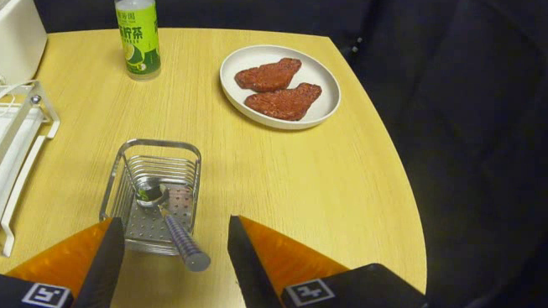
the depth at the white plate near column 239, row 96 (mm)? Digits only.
393

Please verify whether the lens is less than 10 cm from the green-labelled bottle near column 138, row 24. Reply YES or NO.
NO

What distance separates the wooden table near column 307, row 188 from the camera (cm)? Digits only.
33.6

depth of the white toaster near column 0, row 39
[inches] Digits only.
8.5

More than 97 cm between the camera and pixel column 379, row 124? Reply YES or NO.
NO

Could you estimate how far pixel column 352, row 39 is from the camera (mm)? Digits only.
770

